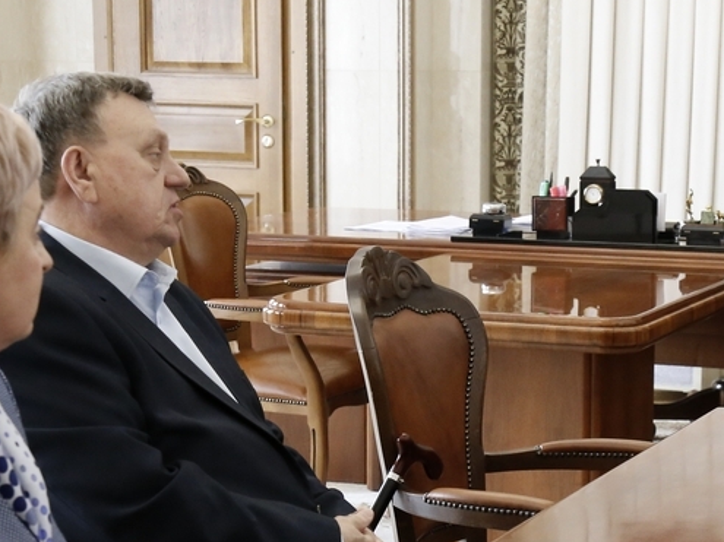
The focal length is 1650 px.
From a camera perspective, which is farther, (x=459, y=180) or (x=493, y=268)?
(x=459, y=180)

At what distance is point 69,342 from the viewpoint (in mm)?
2184

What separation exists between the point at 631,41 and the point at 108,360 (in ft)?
17.3

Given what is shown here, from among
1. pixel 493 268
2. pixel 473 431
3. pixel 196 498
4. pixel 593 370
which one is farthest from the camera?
pixel 493 268

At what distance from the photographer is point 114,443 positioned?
2145mm

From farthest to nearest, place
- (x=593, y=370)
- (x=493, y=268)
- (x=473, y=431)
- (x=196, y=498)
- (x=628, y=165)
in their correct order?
1. (x=628, y=165)
2. (x=493, y=268)
3. (x=593, y=370)
4. (x=473, y=431)
5. (x=196, y=498)

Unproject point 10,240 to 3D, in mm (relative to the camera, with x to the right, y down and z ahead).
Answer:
(-327, -28, 1576)

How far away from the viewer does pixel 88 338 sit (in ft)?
7.19

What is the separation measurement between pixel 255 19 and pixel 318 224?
2524mm

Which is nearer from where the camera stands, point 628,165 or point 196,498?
point 196,498

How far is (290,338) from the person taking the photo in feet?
13.5

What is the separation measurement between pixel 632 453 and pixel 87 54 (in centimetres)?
586

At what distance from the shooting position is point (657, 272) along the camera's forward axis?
447 centimetres

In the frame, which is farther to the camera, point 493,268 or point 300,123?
point 300,123

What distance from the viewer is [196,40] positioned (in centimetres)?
793

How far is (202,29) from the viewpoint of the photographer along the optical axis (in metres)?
7.92

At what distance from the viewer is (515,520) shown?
8.22 feet

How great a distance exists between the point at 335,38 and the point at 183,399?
17.6 feet

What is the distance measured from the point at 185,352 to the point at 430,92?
17.1ft

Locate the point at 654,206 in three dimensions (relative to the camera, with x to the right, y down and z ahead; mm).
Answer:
(876, -194, 4904)

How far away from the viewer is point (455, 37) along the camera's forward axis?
7.46 m

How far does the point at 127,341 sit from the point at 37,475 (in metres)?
0.61

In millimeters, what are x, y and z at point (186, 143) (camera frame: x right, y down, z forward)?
(-835, -605, 8026)
